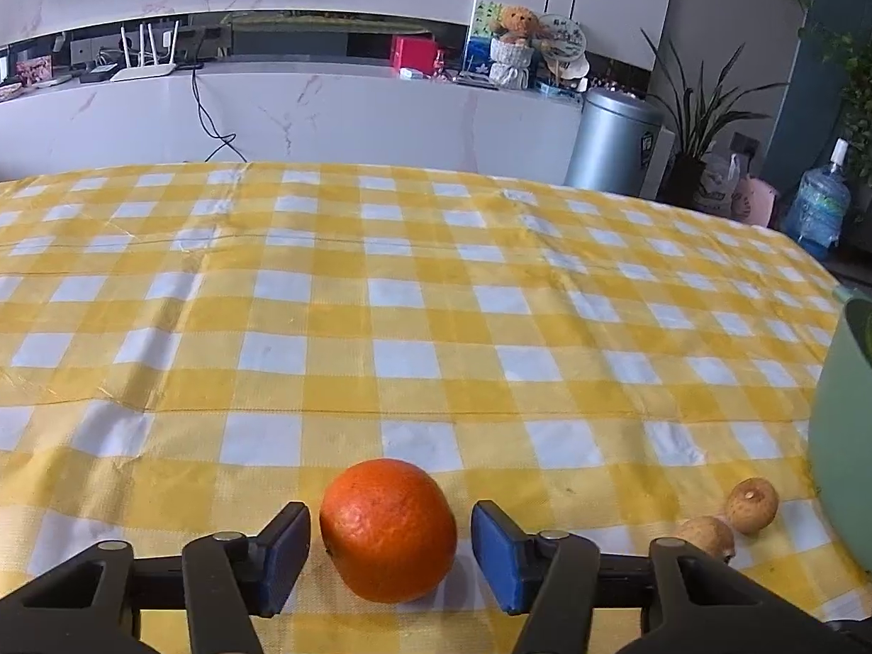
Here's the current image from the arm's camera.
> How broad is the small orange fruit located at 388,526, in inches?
1.4 inches
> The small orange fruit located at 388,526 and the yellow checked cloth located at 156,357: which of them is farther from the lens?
the yellow checked cloth
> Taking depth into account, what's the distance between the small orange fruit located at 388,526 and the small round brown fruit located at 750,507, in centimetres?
16.0 centimetres
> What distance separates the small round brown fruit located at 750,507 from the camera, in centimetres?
18.2 centimetres
